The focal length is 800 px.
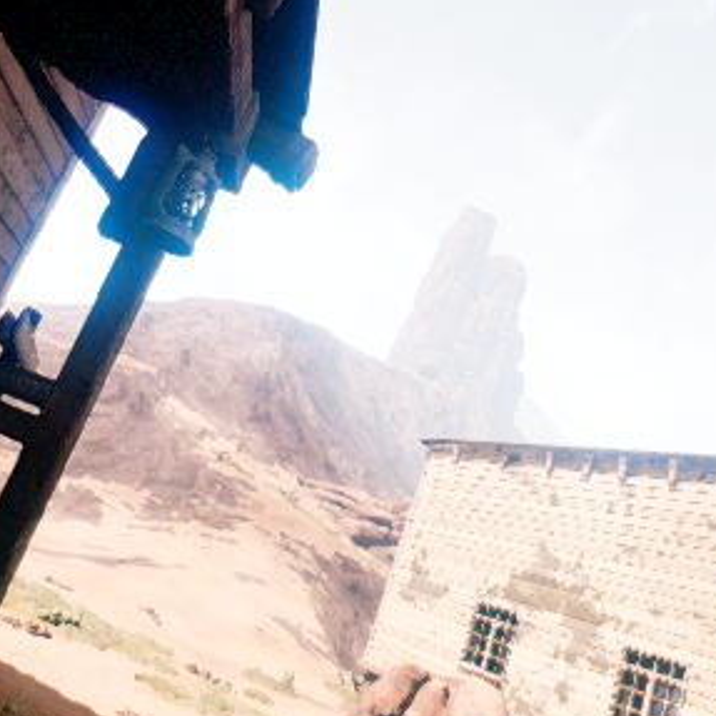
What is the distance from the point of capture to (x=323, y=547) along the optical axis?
38.0 m

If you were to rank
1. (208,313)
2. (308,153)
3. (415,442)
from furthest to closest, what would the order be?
(415,442), (208,313), (308,153)

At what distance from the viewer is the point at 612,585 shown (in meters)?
17.2

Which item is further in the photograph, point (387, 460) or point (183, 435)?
point (387, 460)

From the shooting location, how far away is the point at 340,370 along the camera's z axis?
259 feet

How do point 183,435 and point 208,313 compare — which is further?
point 208,313

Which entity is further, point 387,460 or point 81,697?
point 387,460

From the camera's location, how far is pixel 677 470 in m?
17.1

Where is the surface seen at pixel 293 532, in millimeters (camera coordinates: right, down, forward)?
(-3194, 7976, 37689)

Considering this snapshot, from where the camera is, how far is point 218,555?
31399 mm

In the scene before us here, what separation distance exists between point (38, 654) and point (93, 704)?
71.0 inches

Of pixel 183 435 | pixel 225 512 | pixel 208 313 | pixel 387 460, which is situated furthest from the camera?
pixel 387 460

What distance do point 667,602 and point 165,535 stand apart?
70.4 feet

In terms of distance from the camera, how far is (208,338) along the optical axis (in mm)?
61745

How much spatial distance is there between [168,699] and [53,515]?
23.4 m

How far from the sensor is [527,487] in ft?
65.9

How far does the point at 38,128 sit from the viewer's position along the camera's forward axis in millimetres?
5798

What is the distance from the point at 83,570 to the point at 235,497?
52.6 feet

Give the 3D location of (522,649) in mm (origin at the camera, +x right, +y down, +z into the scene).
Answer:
(3411, 6187, 18223)

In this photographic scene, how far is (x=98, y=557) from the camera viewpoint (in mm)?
26442

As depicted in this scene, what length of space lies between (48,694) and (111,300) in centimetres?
650

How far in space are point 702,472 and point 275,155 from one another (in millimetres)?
15423

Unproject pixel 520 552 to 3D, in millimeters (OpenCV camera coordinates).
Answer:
(3625, 4417, 19420)
